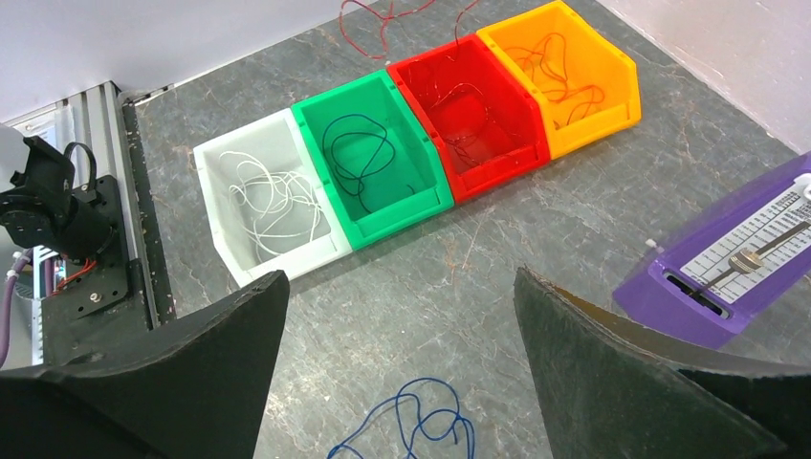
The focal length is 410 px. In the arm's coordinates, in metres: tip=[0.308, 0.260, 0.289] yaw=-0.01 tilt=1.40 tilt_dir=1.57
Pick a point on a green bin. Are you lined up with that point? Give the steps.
Green bin: pixel (402, 225)
Where the gripper would land if it went straight down: (430, 393)
Error right in the image ≈ -0.023 m
Error up in the image ≈ 0.165 m
Image right, in the arm's axes = (cos(yaw), sin(yaw)) = (cos(-0.01), sin(-0.01)) = (1.000, -0.010)
Image up, in the arm's axes = (-sin(yaw), cos(yaw)) = (0.010, 1.000)
Move = error right × image right + error up × image up = -0.023 × (1.000, -0.010) + 0.165 × (0.010, 1.000) = (-0.021, 0.165) m
New position = tip + move = (0.308, 0.260) + (-0.021, 0.165) = (0.287, 0.425) m
Distance to move = √((-0.021)² + 0.165²) = 0.166 m
Lined up (within 0.02 m)? 0.166 ≥ 0.02, so no
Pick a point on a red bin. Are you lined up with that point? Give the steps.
Red bin: pixel (502, 172)
Where the gripper would land if it went straight down: (430, 393)
Error right in the image ≈ 0.090 m
Error up in the image ≈ 0.221 m
Image right, in the arm's axes = (cos(yaw), sin(yaw)) = (cos(-0.01), sin(-0.01)) = (1.000, -0.010)
Image up, in the arm's axes = (-sin(yaw), cos(yaw)) = (0.010, 1.000)
Move = error right × image right + error up × image up = 0.090 × (1.000, -0.010) + 0.221 × (0.010, 1.000) = (0.092, 0.220) m
New position = tip + move = (0.308, 0.260) + (0.092, 0.220) = (0.400, 0.480) m
Distance to move = √(0.092² + 0.220²) = 0.238 m
Lined up (within 0.02 m)? 0.238 ≥ 0.02, so no
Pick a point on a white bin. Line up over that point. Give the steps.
White bin: pixel (306, 253)
Where the gripper would land if it went straight down: (430, 393)
Error right in the image ≈ -0.122 m
Error up in the image ≈ 0.134 m
Image right, in the arm's axes = (cos(yaw), sin(yaw)) = (cos(-0.01), sin(-0.01)) = (1.000, -0.010)
Image up, in the arm's axes = (-sin(yaw), cos(yaw)) = (0.010, 1.000)
Move = error right × image right + error up × image up = -0.122 × (1.000, -0.010) + 0.134 × (0.010, 1.000) = (-0.121, 0.135) m
New position = tip + move = (0.308, 0.260) + (-0.121, 0.135) = (0.187, 0.395) m
Distance to move = √((-0.121)² + 0.135²) = 0.181 m
Lined up before moving (within 0.02 m)? 0.181 ≥ 0.02, so no
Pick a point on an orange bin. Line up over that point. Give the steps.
Orange bin: pixel (598, 129)
Where the gripper would land if it went straight down: (430, 393)
Error right in the image ≈ 0.202 m
Error up in the image ≈ 0.270 m
Image right, in the arm's axes = (cos(yaw), sin(yaw)) = (cos(-0.01), sin(-0.01)) = (1.000, -0.010)
Image up, in the arm's axes = (-sin(yaw), cos(yaw)) = (0.010, 1.000)
Move = error right × image right + error up × image up = 0.202 × (1.000, -0.010) + 0.270 × (0.010, 1.000) = (0.205, 0.268) m
New position = tip + move = (0.308, 0.260) + (0.205, 0.268) = (0.513, 0.528) m
Distance to move = √(0.205² + 0.268²) = 0.337 m
Lined up before moving (within 0.02 m)? 0.337 ≥ 0.02, so no
